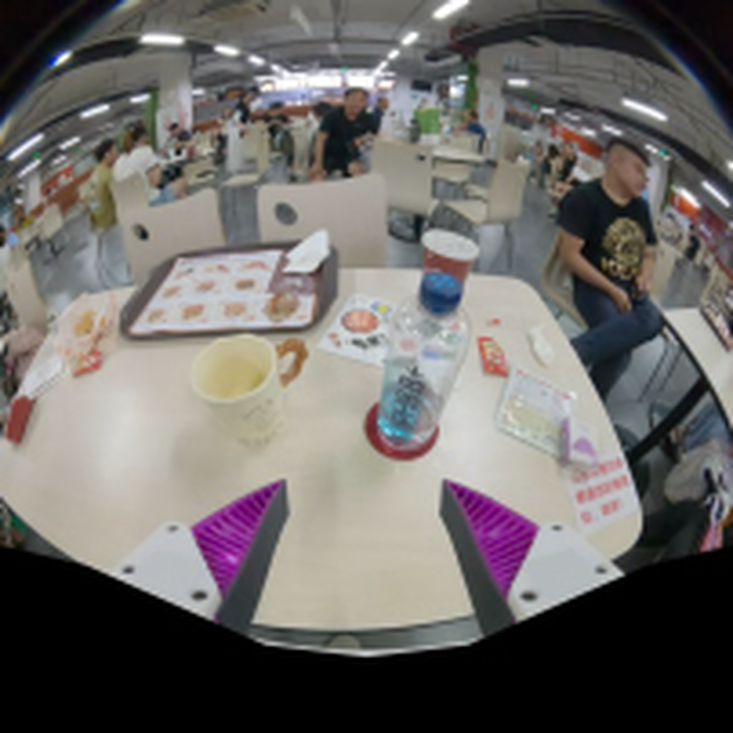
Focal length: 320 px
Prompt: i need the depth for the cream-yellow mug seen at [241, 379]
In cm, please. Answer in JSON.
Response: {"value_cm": 36.2}

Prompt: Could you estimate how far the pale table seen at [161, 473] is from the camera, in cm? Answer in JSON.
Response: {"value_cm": 30.9}

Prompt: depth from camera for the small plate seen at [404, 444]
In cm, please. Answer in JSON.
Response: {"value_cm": 31.5}

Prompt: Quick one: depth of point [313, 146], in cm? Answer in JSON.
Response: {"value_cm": 218.3}

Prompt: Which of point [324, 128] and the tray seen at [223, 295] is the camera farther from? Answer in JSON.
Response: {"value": "point [324, 128]"}

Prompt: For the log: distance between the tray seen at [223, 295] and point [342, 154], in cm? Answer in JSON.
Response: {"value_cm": 219.0}

